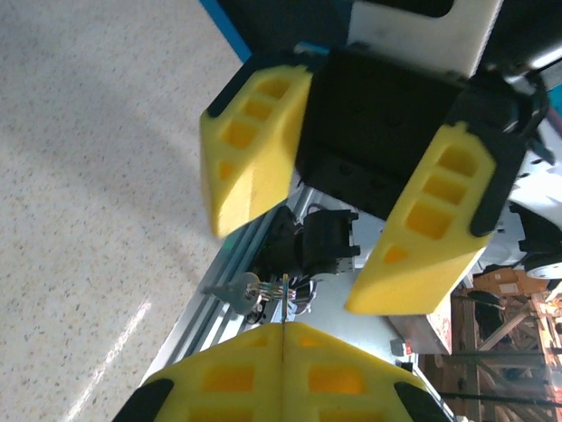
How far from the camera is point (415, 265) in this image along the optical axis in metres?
0.088

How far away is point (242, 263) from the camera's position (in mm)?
499

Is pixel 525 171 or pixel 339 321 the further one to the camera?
pixel 339 321

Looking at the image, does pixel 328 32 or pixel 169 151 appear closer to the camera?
pixel 169 151

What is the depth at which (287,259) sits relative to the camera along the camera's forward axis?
0.497 meters

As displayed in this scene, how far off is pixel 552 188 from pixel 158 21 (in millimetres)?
515

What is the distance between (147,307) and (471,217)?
35.9 cm

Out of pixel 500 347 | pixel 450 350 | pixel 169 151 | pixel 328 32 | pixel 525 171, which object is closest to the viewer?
pixel 525 171

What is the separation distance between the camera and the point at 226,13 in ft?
2.101

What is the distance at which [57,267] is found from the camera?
32.1cm

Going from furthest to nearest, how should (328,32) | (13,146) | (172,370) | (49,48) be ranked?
1. (328,32)
2. (49,48)
3. (13,146)
4. (172,370)

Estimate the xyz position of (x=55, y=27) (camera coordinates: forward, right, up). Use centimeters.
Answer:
(37.8, -24.5, 19.9)

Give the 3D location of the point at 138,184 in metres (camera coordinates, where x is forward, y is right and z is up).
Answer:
(0.407, -0.165, 0.031)

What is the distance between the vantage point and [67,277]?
325 mm

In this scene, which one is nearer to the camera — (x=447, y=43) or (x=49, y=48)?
(x=447, y=43)

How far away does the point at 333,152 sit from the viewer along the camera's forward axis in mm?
161

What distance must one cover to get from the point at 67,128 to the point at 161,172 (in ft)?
0.367

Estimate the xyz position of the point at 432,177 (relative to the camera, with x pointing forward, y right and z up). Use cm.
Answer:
(10.2, 4.4, 1.0)

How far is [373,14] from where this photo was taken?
134 mm

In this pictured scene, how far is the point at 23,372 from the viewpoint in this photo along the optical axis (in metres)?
0.282

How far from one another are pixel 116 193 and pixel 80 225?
2.11 inches

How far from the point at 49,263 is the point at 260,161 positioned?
0.971 feet

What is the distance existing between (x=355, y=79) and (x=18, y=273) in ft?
1.041
